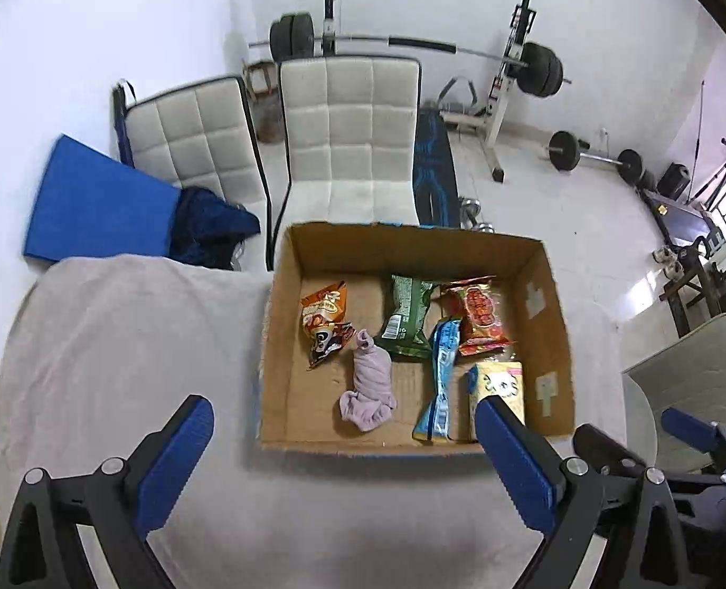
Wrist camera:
closer to viewer the pale cloth at (x=129, y=346) vs the blue mat at (x=97, y=209): pale cloth
depth reading for the lilac rolled sock at (x=369, y=388) (cm): 35.1
the pale cloth at (x=129, y=346) distance from the blue mat at (x=97, y=209) (cm): 42.5
the green packet at (x=406, y=317) z distance from camera (cm): 38.7
pixel (x=157, y=324)/the yellow tissue pack at (x=499, y=385) farther from lens: pixel (x=157, y=324)
estimated depth of pixel (x=88, y=172) (cm): 51.6
